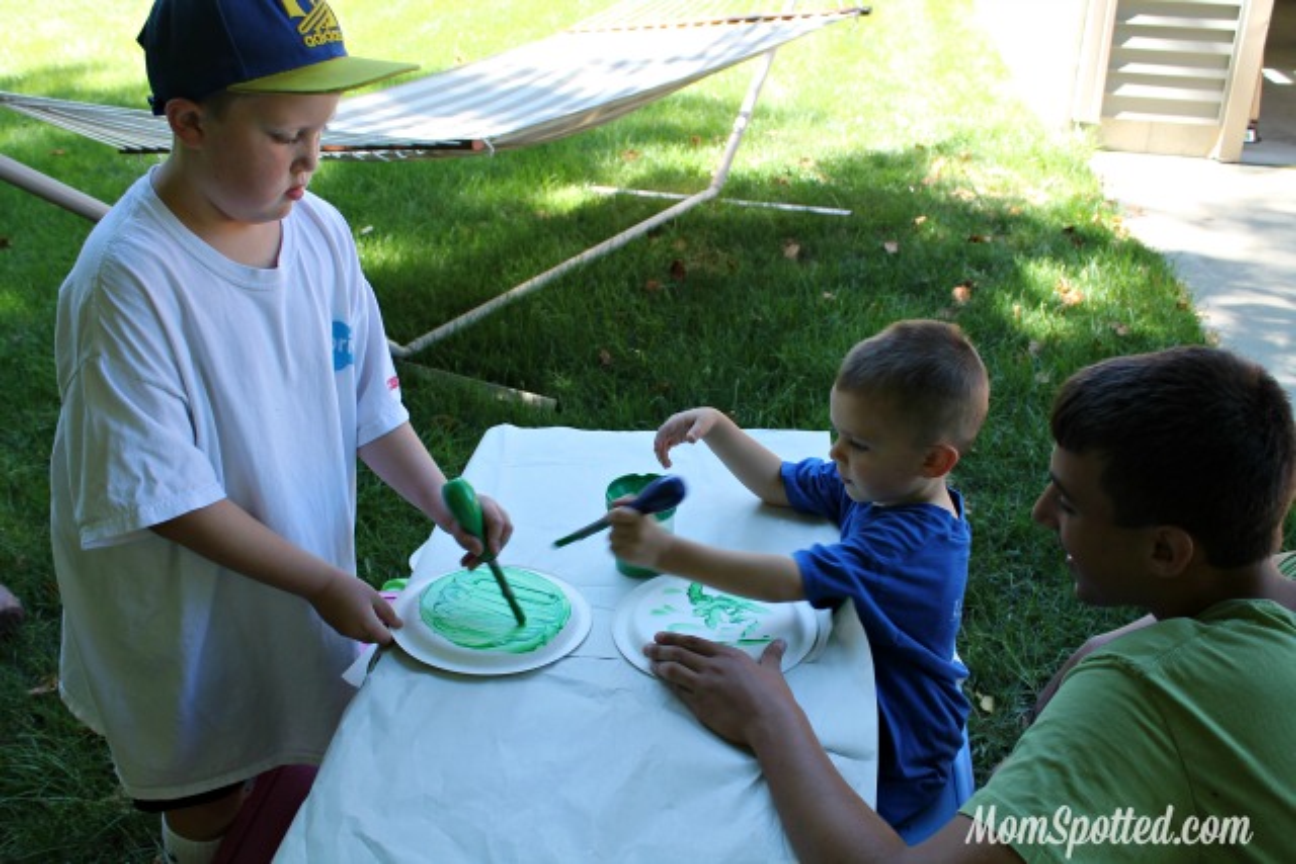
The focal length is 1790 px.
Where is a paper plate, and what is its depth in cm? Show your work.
Pixel: (711, 620)
Edge pixels: (616, 612), (825, 632)
Span in the image = √((825 − 616)² + (632 − 612)²) = 210 px
Real span ≈ 22.5 cm
Distance from the camera = focal length × real span / span in the image = 1790 × 22.5 / 210 = 191.8 cm
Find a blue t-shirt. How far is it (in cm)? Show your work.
Pixel: (896, 622)
Edge pixels: (831, 464), (936, 792)
Span in the image = √((936 − 831)² + (792 − 464)²) = 344 px
Real span ≈ 37.3 cm
Distance from the camera = focal length × real span / span in the image = 1790 × 37.3 / 344 = 194.1 cm
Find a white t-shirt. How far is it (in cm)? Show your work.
Pixel: (191, 444)
Edge pixels: (179, 796), (221, 255)
Span in the image = √((221 − 179)² + (796 − 255)²) = 543 px
Real span ≈ 60.4 cm
Distance from the camera = focal length × real span / span in the image = 1790 × 60.4 / 543 = 199.1 cm
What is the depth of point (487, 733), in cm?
173.7
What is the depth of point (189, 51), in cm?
185.4
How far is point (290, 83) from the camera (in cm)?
187.4
